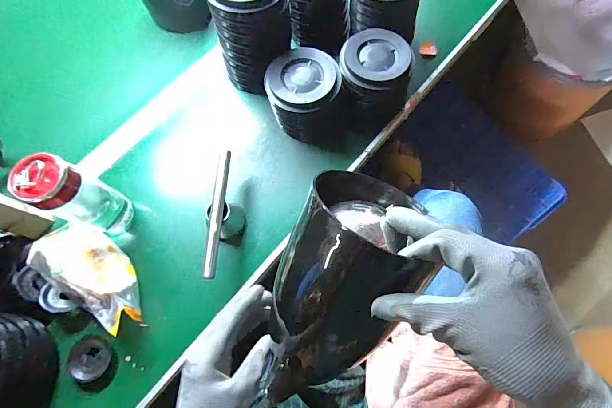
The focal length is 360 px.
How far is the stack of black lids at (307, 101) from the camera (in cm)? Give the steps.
Edges: (305, 47), (305, 143)
True size ≈ 17.0 cm
Apparent size = 143 - 47 = 96 px
Depth = focal length * true size / apparent size = 360 * 17.0 / 96 = 63.8 cm
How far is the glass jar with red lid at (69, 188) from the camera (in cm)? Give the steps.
Edges: (12, 167), (133, 217)
True size ≈ 19.0 cm
Apparent size = sqrt((133 - 12)^2 + (217 - 167)^2) = 131 px
Depth = focal length * true size / apparent size = 360 * 19.0 / 131 = 52.2 cm
